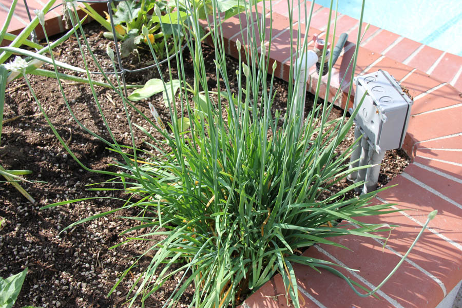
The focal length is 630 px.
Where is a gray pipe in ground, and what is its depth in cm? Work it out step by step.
Position in the image: (362, 162)
Edge pixels: (358, 192), (366, 137)
Size in pixels = √((366 − 358)² + (192 − 137)²) = 56 px
Actual size ≈ 11.1 cm
Distance = focal length × actual size / size in pixels = 630 × 11.1 / 56 = 124.9 cm
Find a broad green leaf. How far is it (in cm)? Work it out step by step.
Position in the image: (147, 90)
Edge pixels: (129, 99), (162, 82)
Size in pixels = √((162 − 129)² + (99 − 82)²) = 37 px
Actual size ≈ 8.0 cm
Distance = focal length × actual size / size in pixels = 630 × 8.0 / 37 = 136.2 cm
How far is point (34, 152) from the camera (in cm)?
138.4
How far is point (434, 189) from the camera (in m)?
1.23
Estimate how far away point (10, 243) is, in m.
1.23
